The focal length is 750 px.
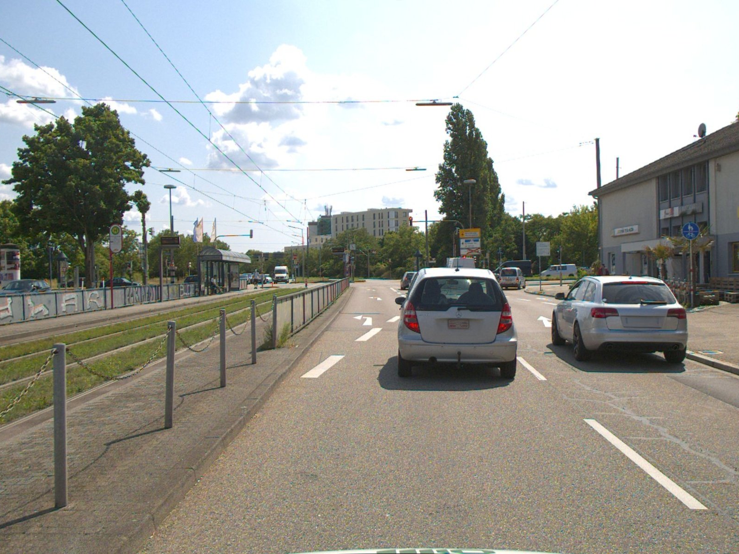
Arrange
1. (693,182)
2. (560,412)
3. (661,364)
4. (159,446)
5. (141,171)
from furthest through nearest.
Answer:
(141,171), (693,182), (661,364), (560,412), (159,446)

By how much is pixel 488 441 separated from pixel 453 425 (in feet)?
2.14

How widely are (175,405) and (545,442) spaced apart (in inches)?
156

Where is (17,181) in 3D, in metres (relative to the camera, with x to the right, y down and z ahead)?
(-25.04, -6.48, 53.95)

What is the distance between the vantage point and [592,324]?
488 inches

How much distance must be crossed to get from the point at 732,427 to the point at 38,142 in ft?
189

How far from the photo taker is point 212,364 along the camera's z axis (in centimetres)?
1186

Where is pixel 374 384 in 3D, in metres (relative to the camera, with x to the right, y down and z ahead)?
(0.07, 1.40, 10.24)

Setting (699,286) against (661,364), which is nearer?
(661,364)

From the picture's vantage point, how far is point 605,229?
52.9m

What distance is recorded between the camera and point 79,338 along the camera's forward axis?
1960 centimetres

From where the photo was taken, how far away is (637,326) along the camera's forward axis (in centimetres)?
1181

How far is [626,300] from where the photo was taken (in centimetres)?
1203

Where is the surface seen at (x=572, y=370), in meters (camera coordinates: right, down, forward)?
(3.23, 1.42, 11.76)

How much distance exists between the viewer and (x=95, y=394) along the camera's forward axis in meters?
10.0

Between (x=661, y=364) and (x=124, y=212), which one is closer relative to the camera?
(x=661, y=364)

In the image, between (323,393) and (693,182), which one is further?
(693,182)

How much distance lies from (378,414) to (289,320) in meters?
8.01

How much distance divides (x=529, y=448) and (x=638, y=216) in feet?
143

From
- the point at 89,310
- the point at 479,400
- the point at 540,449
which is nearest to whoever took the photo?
the point at 540,449

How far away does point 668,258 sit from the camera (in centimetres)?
3776

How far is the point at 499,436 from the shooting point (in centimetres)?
703

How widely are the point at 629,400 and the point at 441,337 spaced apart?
263 centimetres
